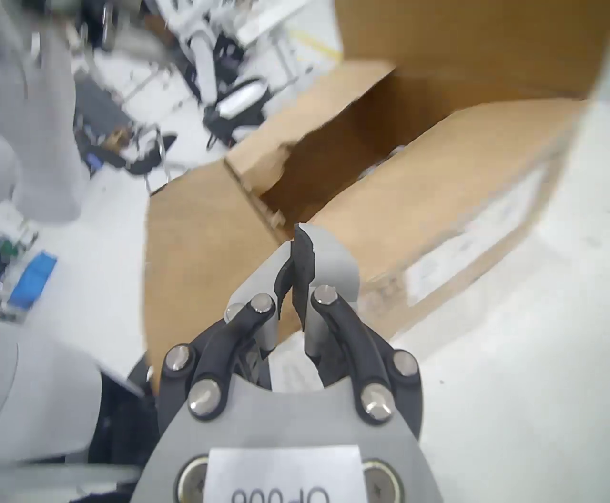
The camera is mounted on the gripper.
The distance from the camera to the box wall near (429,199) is 15 centimetres.
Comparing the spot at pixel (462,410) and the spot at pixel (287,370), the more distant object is the spot at pixel (287,370).
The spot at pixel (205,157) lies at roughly 233 centimetres from the camera.
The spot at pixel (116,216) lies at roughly 268 centimetres from the camera.
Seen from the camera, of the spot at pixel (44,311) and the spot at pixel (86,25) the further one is the spot at pixel (44,311).
